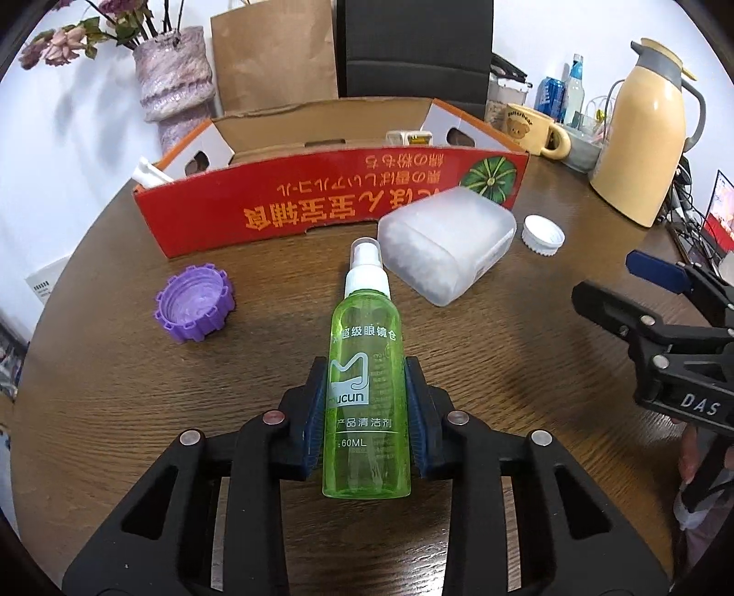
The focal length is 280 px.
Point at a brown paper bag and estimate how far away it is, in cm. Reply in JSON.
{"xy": [276, 54], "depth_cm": 31.2}
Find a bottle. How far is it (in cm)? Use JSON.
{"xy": [365, 421], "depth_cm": 8.6}
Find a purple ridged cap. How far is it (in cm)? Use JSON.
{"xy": [195, 303], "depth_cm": 15.2}
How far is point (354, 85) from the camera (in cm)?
34.8
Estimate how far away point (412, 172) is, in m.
0.19
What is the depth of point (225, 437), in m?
0.07
